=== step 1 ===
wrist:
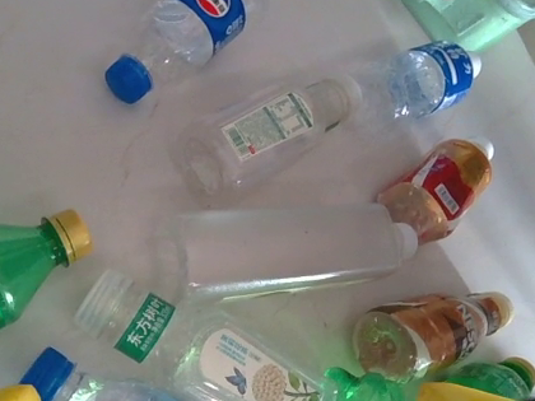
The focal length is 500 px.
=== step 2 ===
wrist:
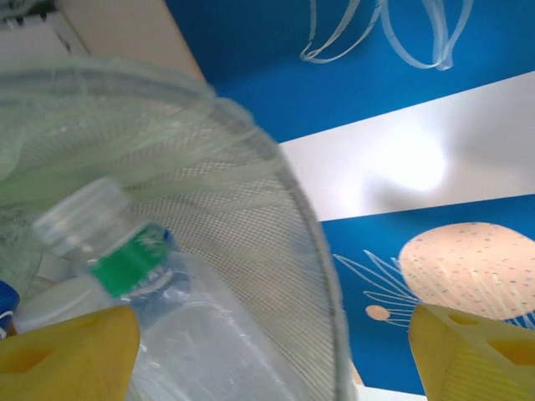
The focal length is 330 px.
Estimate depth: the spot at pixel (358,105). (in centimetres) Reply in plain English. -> 34 centimeters.
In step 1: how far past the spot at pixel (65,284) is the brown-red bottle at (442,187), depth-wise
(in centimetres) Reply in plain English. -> The brown-red bottle at (442,187) is farther by 11 centimeters.
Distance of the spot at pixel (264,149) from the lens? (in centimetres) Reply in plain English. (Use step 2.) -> Roughly 18 centimeters from the viewpoint.
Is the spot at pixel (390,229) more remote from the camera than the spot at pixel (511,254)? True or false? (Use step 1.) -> false
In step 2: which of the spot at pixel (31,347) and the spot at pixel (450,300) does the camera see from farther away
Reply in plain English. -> Farther: the spot at pixel (450,300)
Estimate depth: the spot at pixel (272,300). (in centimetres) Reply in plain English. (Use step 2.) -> About 23 centimeters from the camera.
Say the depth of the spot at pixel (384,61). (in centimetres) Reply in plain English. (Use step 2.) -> 31 centimeters, roughly.
